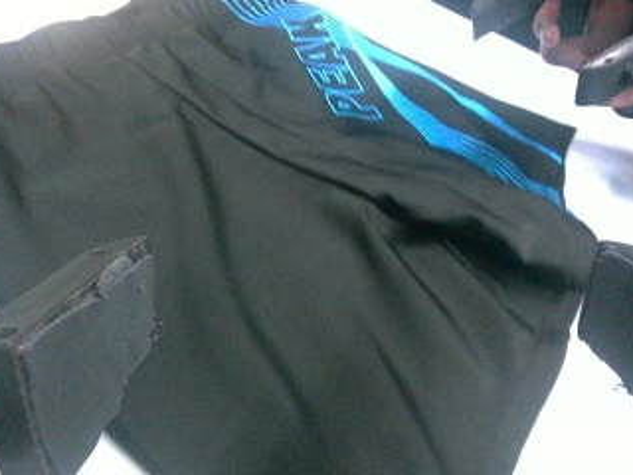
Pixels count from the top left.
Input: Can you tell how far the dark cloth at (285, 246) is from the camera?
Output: 20.1 centimetres
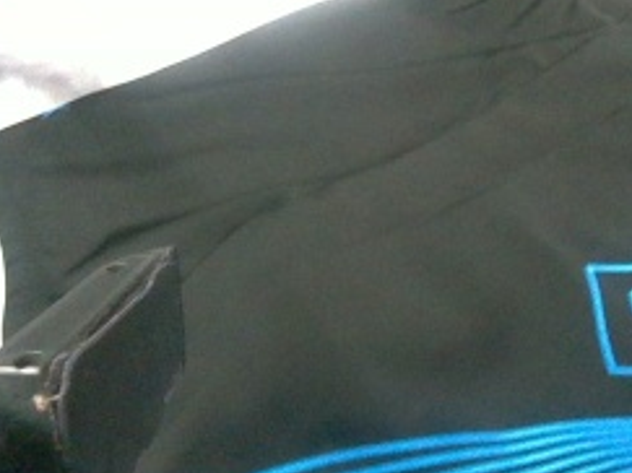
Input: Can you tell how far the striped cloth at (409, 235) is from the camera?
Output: 20.3 centimetres
